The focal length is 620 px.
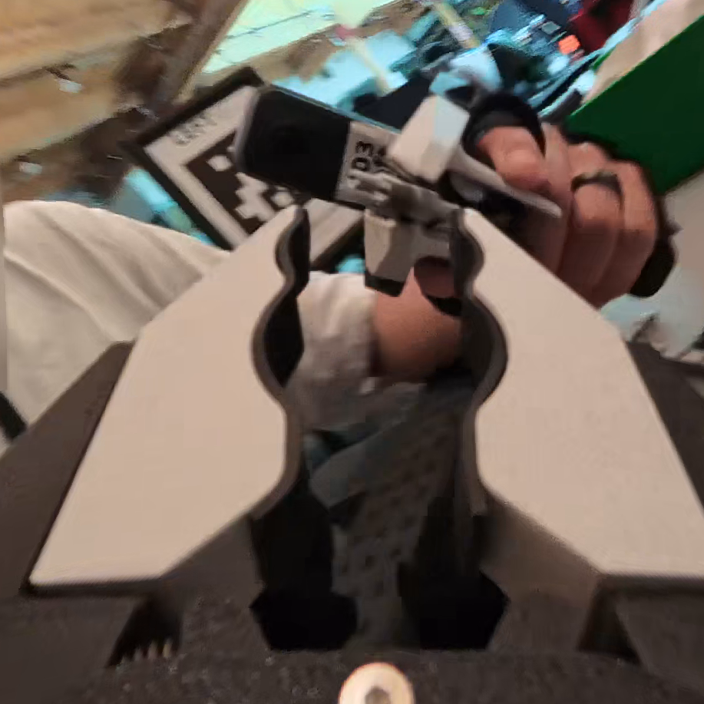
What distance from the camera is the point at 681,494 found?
7.1 cm

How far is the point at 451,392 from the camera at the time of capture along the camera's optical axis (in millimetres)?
451

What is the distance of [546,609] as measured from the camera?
6.2 centimetres

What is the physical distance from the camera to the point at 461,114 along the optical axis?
0.192m

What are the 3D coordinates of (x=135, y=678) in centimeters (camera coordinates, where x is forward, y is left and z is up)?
(5.6, 1.7, -2.6)

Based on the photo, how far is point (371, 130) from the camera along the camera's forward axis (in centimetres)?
29.3

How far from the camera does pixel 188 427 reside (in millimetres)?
83

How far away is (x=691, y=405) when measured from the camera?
0.266 ft

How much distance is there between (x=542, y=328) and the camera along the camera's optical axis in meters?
0.095

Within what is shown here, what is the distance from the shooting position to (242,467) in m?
0.077
